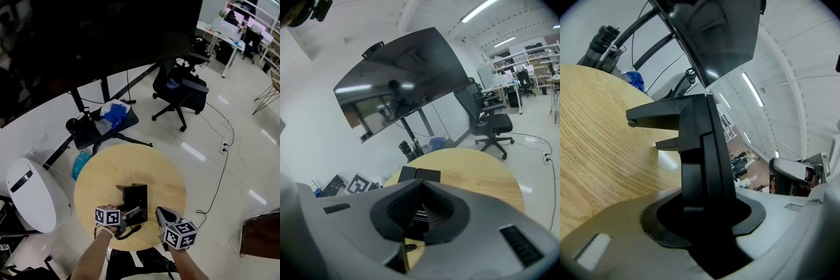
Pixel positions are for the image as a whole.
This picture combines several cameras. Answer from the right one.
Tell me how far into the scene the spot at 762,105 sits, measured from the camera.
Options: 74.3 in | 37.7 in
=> 74.3 in
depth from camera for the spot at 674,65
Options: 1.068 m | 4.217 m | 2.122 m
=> 1.068 m
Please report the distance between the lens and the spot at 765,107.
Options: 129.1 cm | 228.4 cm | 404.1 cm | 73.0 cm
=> 228.4 cm
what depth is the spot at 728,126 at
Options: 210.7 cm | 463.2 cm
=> 463.2 cm
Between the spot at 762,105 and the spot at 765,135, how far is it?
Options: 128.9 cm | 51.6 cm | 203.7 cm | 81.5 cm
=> 203.7 cm
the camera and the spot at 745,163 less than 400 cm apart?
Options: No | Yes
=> Yes
